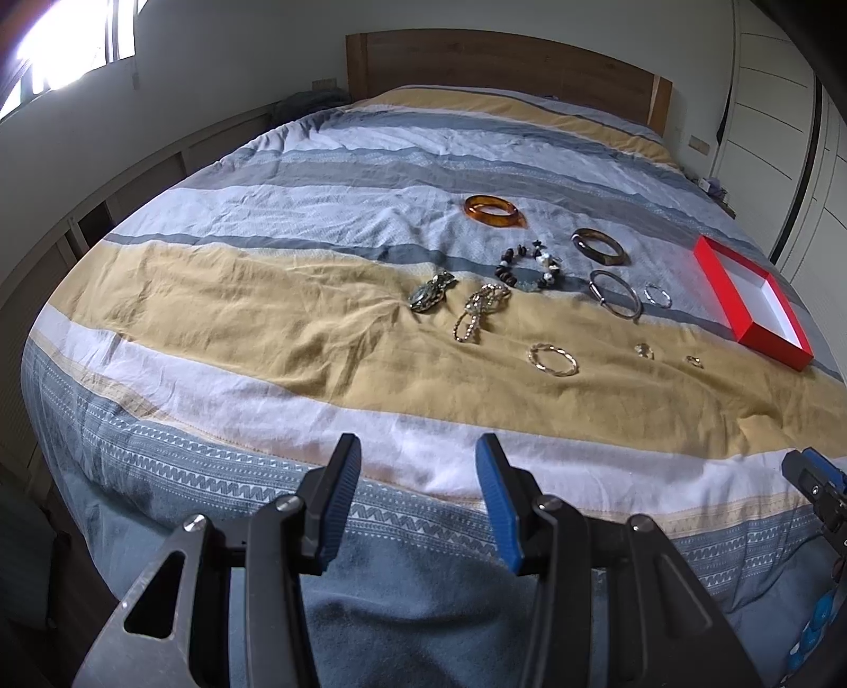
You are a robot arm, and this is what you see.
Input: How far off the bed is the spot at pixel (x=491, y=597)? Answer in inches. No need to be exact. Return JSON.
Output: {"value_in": 1}
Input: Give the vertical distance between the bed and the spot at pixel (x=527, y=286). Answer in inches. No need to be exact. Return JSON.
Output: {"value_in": 0}
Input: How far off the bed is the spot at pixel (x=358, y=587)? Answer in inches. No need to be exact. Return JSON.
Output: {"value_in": 1}
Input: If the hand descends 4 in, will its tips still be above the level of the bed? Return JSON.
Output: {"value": false}
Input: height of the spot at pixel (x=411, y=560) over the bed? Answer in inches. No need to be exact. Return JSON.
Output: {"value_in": 1}
